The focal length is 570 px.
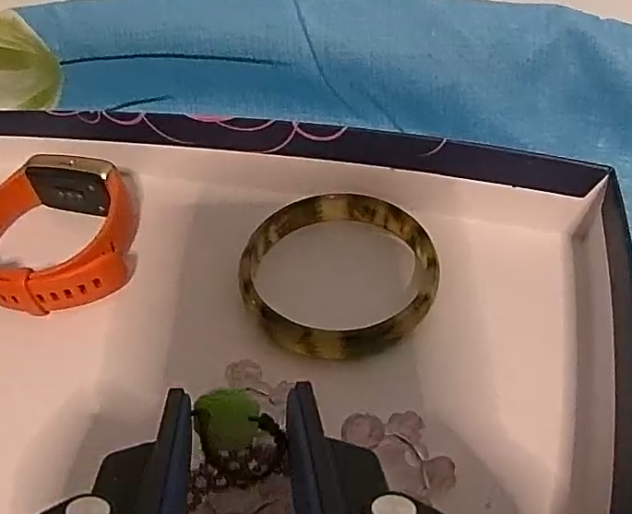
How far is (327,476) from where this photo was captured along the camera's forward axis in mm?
86

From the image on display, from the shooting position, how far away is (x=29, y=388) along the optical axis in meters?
0.156

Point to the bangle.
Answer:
(340, 279)

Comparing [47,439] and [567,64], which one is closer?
[47,439]

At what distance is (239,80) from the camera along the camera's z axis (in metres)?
0.255

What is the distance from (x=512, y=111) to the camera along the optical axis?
0.754 feet

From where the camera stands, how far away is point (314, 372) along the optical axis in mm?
156

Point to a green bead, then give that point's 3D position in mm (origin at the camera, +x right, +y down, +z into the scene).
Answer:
[228, 419], at (-19, 36, 119)

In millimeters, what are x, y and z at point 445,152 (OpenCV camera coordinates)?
(43, -34, 179)

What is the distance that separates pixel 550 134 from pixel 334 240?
4.61 inches

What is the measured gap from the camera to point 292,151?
194 mm

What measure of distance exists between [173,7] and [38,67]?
0.314 ft

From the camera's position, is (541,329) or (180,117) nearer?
(541,329)

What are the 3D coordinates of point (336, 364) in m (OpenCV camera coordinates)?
(0.006, 0.030, 0.158)

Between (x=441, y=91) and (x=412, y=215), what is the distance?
73 millimetres

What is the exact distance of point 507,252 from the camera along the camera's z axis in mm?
181

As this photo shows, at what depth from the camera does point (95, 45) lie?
266 millimetres

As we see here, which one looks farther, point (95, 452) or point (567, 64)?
point (567, 64)

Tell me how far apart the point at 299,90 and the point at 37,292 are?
146 millimetres
